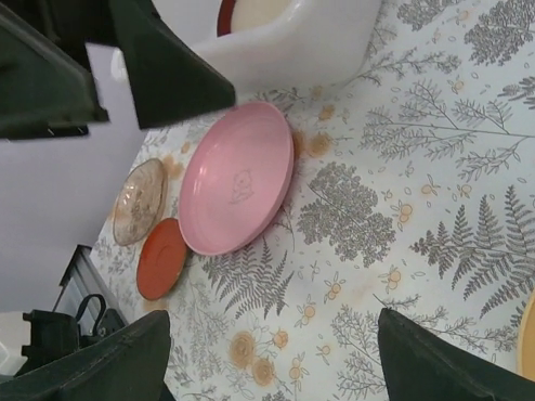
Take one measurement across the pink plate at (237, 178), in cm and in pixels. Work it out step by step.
Real size ≈ 19.4 cm
Edge pixels: (200, 252), (273, 106)
Apparent size = √((273 − 200)² + (252 − 106)²) = 163 px
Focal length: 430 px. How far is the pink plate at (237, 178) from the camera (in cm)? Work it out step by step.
Depth = focal length × real size / apparent size = 430 × 19.4 / 163 = 51.2 cm
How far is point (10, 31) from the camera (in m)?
0.154
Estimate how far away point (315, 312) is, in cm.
41.3
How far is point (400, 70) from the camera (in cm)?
41.6
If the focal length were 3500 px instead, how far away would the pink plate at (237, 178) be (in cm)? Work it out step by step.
Depth = focal length × real size / apparent size = 3500 × 19.4 / 163 = 416.6 cm
